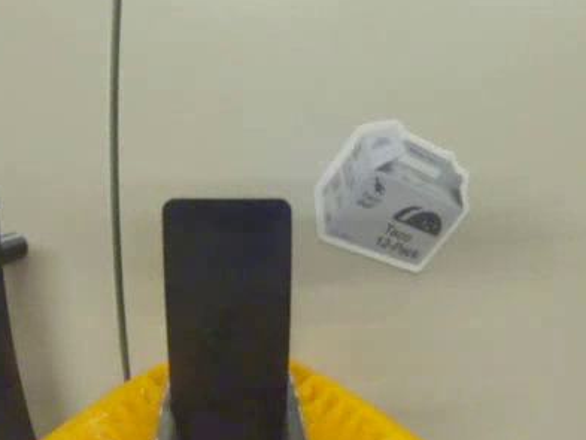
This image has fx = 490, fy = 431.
The camera is separated from the spot at (383, 79) by 142mm.
The camera depth at the spot at (360, 228) is 149mm.
The spot at (245, 384) sits 115mm from the camera.
By my estimate, the spot at (461, 60) is 143mm from the camera.
The range from the camera to the spot at (310, 257) is 150mm.
The camera is separated from the spot at (418, 363) by 159mm.
In this image, the depth of the spot at (87, 315) is roughly 148mm.
